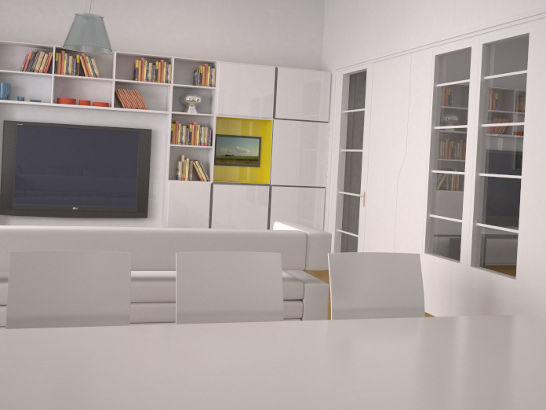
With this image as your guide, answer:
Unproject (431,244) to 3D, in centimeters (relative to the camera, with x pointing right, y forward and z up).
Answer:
(147, 645, -37)

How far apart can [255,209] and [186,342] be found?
6277 mm

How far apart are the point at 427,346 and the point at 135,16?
692cm

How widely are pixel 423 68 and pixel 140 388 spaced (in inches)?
209

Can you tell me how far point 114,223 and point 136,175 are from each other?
2.07 feet

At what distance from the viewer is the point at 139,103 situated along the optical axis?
818 centimetres

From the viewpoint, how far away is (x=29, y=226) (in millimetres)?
4299

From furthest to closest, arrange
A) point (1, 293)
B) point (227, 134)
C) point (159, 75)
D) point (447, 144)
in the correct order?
point (227, 134), point (159, 75), point (447, 144), point (1, 293)

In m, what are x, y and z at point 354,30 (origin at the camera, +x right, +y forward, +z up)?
(0.96, 8.14, 2.07)

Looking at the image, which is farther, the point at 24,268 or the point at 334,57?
the point at 334,57

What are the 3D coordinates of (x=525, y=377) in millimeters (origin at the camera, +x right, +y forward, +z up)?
(772, 2141, -526)

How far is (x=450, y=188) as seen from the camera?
20.2ft

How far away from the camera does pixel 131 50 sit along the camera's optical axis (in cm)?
840

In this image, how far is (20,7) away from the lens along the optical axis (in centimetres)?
800

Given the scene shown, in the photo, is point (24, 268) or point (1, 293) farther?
point (1, 293)

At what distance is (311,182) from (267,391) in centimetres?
696

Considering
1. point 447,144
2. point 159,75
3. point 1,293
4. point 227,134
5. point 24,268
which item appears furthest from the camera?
point 227,134

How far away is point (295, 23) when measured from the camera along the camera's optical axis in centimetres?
898

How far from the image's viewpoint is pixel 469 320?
290cm

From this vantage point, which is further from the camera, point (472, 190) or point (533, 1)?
point (472, 190)

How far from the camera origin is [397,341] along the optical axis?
2503mm

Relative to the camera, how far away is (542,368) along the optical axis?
2.24m

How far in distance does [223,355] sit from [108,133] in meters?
6.41
